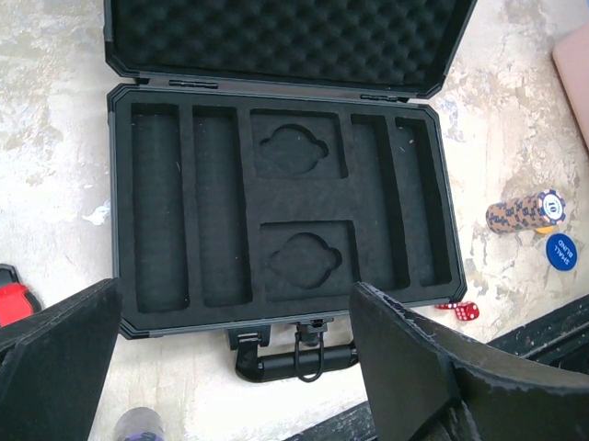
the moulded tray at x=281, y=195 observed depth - 35.3 centimetres
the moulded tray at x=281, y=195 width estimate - 20.4 centimetres
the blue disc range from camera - 50.9 centimetres
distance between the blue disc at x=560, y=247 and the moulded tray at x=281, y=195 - 40.8 centimetres
